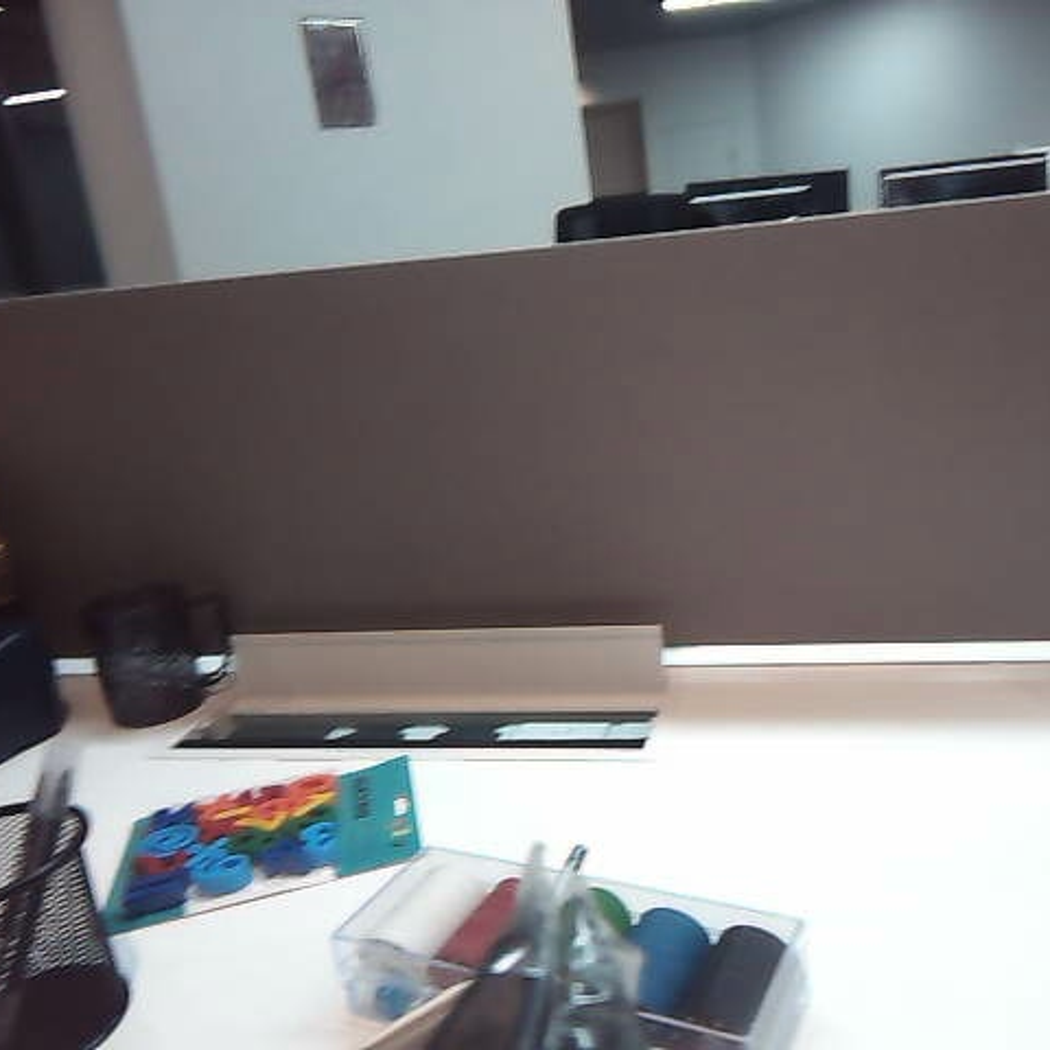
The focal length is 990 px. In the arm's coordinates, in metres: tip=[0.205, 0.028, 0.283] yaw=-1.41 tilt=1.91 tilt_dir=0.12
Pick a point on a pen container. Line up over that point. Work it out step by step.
Pen container: pixel (16, 930)
Going straight down, the gripper lands: below the picture
Error right in the picture ~ -0.288 m
Error up in the picture ~ 0.295 m
Picture right, in the arm's axes = (cos(yaw), sin(yaw)) = (cos(-1.41), sin(-1.41)) = (0.160, -0.987)
Picture up, in the arm's axes = (-sin(yaw), cos(yaw)) = (0.987, 0.160)
Move = error right * picture right + error up * picture up = -0.288 * (0.160, -0.987) + 0.295 * (0.987, 0.160) = (0.245, 0.331) m
Goal = tip + move = (0.205, 0.028) + (0.245, 0.331) = (0.450, 0.359) m
Length of the move = sqrt(0.245**2 + 0.331**2) = 0.412 m
Already lined up (within 0.02 m)? 0.412 >= 0.02, so no
